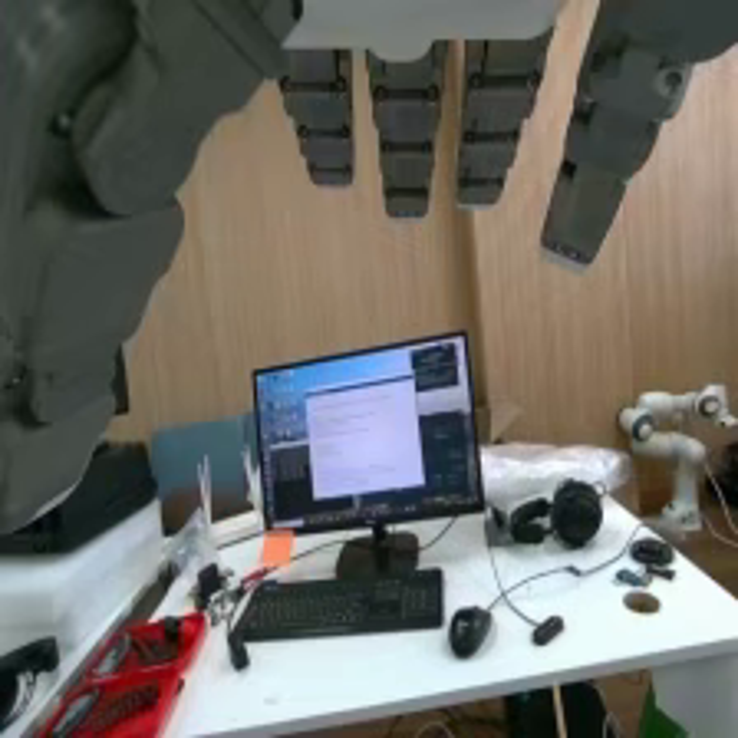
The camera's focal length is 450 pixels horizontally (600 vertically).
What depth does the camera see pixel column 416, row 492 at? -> Around 105.4 centimetres.
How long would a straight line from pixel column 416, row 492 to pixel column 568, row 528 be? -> Around 33.9 centimetres.
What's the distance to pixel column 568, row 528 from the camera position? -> Around 99.3 centimetres.
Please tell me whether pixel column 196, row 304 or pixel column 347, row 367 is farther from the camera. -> Pixel column 196, row 304.
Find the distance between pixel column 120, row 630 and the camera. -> Around 97.5 centimetres.
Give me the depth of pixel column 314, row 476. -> Around 109.5 centimetres.
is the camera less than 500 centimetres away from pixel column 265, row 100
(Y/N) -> Y.
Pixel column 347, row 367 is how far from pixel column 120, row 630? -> Around 66.4 centimetres.
